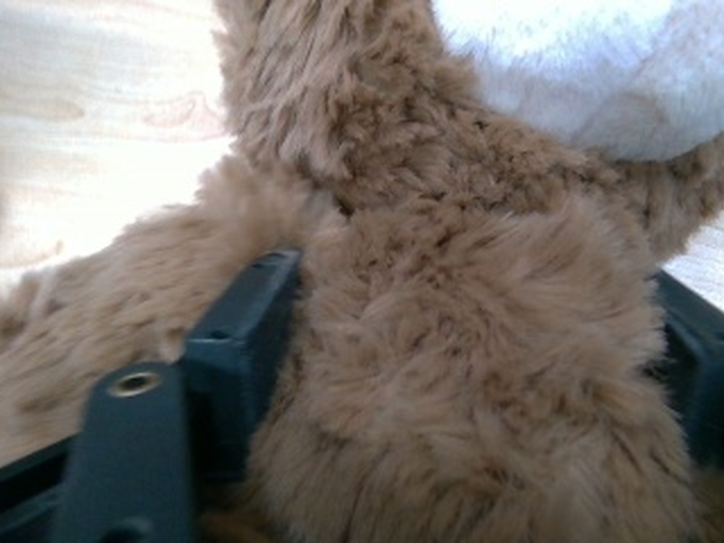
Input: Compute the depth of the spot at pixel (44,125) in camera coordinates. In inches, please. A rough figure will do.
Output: 9 inches
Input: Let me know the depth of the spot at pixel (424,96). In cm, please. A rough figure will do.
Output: 11 centimetres
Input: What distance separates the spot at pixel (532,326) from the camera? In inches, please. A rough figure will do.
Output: 3 inches
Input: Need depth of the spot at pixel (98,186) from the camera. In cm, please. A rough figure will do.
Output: 20 centimetres
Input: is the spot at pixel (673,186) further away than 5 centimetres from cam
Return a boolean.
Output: true
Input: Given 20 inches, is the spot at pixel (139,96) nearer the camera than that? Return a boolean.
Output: true
